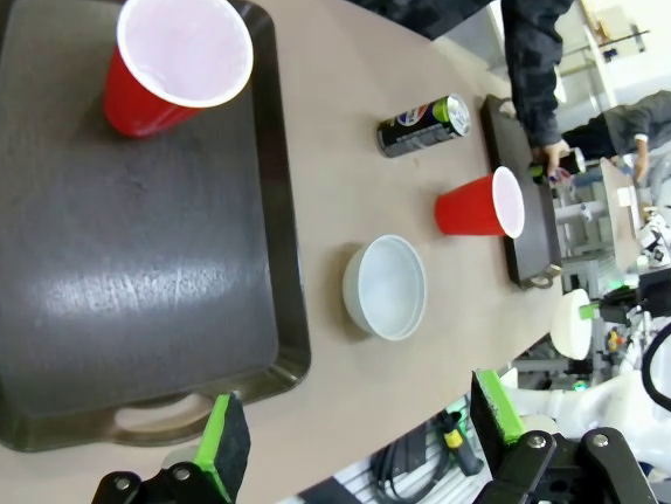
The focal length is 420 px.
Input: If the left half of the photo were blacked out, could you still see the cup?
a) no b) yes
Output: a) no
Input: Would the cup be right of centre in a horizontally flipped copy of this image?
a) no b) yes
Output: b) yes
